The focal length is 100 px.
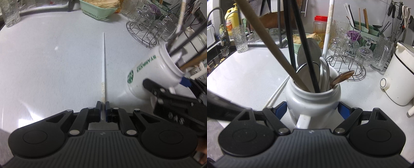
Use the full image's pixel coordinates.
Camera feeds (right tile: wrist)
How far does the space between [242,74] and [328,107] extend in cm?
35.5

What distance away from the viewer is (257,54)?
1.343ft

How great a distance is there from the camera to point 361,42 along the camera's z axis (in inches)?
12.20

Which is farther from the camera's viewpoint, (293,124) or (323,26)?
(323,26)

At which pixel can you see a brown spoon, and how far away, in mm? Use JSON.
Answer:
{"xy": [342, 76], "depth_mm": 94}

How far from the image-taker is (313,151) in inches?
1.51

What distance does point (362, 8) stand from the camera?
35.2 centimetres

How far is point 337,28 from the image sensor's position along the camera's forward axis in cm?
39.1

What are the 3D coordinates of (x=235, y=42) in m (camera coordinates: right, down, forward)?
(-0.437, -0.212, 0.389)

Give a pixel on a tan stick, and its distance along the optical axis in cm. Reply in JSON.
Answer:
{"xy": [269, 45], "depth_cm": 5.6}

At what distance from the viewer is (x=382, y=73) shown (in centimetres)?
35.8

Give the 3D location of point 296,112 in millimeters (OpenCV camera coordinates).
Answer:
(-18, 39, 106)

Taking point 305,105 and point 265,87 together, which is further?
point 265,87

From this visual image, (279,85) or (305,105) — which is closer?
(305,105)

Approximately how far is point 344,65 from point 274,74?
0.27 metres

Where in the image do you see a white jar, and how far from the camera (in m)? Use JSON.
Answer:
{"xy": [313, 101], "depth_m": 0.097}

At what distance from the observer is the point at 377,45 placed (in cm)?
31.5

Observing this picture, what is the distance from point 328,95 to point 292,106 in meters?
0.04

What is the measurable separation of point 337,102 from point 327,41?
85 mm

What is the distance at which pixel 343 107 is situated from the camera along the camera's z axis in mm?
107
